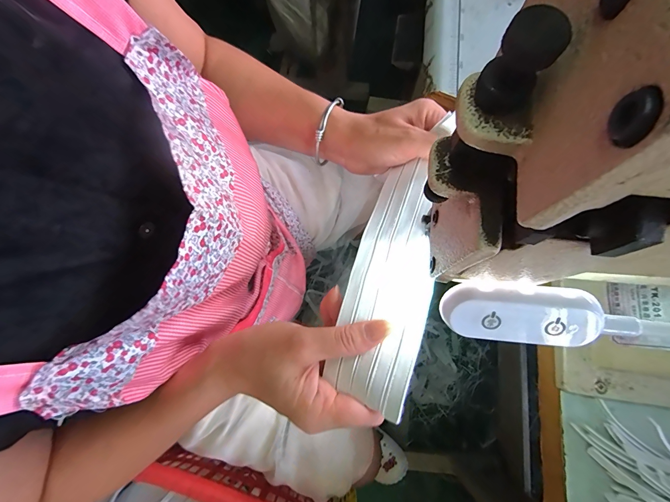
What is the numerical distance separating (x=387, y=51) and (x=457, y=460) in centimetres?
149.7

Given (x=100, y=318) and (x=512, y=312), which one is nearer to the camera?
(x=512, y=312)

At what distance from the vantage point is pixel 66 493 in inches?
10.28

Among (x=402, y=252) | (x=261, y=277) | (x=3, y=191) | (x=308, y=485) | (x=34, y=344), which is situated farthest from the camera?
(x=308, y=485)

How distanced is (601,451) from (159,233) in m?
0.45

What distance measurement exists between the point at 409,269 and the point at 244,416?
0.36 m

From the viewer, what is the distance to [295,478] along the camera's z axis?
0.46 meters

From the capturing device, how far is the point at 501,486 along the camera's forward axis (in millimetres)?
902

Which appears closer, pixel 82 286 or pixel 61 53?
pixel 61 53

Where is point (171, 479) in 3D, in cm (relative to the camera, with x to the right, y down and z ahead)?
(-23.5, 32.9, 45.4)

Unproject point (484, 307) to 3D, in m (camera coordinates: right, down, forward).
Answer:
(0.078, 0.030, 0.166)

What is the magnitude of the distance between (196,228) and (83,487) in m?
0.27

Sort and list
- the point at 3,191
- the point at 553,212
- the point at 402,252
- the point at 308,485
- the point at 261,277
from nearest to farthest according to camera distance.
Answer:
the point at 553,212 < the point at 3,191 < the point at 402,252 < the point at 261,277 < the point at 308,485

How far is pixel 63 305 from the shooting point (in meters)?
0.17

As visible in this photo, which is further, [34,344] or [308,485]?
[308,485]

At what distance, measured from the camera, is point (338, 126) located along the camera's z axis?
0.988 ft

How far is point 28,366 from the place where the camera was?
0.528 feet

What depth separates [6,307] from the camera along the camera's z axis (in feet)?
0.50

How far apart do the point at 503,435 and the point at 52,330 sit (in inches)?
45.52

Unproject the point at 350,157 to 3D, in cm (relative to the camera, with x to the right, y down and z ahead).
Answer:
(1.5, -9.1, 30.6)

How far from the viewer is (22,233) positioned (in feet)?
0.48

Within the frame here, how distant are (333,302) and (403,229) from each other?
8.1 centimetres

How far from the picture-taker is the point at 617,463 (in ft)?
1.02
